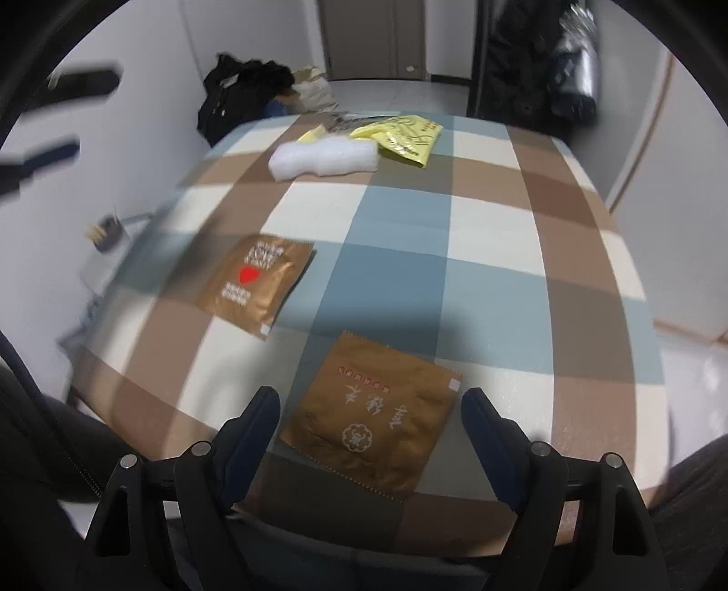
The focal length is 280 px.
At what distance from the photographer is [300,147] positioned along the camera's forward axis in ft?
0.653

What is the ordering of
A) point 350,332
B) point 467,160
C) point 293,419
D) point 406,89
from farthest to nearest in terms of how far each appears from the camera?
point 406,89, point 467,160, point 350,332, point 293,419

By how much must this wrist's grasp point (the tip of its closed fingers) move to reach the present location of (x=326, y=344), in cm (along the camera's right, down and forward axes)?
(-2.3, -2.2, 0.8)

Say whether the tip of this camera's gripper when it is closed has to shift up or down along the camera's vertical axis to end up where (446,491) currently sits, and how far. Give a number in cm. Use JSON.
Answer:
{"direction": "down", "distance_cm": 3.8}

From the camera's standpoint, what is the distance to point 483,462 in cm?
8.4

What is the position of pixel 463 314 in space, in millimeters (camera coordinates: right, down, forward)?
(48, 0, 139)

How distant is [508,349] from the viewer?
0.127 metres

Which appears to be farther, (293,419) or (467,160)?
(467,160)

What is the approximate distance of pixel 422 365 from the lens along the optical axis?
127mm

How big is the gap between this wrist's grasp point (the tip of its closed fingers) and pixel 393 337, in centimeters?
2.9

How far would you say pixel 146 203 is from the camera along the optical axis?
753mm

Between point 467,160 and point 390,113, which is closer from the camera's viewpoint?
point 467,160

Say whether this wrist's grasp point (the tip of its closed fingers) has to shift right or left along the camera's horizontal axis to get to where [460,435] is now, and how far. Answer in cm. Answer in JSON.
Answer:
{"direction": "right", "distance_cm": 3.8}

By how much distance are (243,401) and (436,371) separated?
0.311 ft

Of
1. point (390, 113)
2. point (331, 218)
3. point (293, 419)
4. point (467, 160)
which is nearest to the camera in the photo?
point (293, 419)

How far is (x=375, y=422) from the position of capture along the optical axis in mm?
115

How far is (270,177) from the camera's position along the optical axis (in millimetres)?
216

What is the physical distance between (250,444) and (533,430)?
119 mm

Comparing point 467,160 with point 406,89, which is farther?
point 406,89

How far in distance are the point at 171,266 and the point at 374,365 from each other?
17.3 centimetres

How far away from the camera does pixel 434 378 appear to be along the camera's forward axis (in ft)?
0.404

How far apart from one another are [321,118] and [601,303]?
34.1 cm

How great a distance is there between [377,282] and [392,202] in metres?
0.070

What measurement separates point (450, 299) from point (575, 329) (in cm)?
7.7

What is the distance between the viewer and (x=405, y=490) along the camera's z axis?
10.1 centimetres

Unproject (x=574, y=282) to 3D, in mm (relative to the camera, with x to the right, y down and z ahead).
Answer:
(127, -20, 142)

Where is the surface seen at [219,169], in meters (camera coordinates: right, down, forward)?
(-0.162, -0.157, 0.239)
